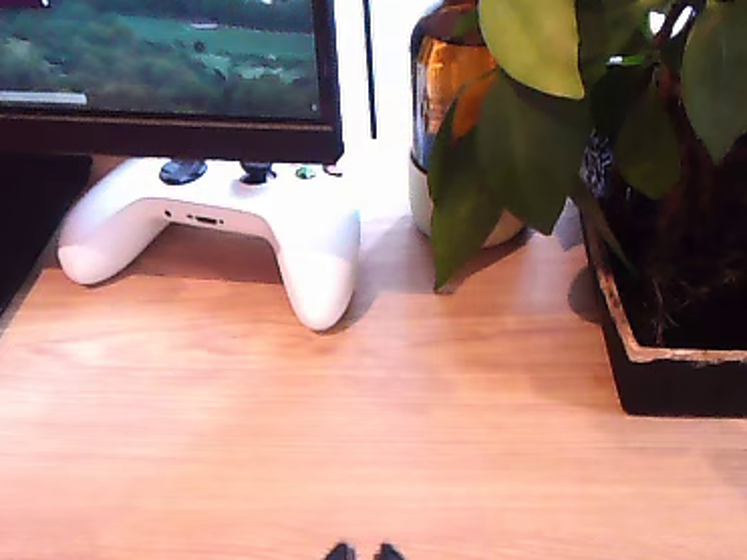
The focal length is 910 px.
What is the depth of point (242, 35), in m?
0.32
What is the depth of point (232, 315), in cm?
45.5
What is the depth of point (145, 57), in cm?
33.1
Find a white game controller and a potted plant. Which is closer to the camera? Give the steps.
White game controller: at (288, 204), depth ≈ 43.5 cm
Potted plant: at (695, 51), depth ≈ 26.4 cm
Compare the depths: 26.4 < 43.5
Closer to the camera: potted plant
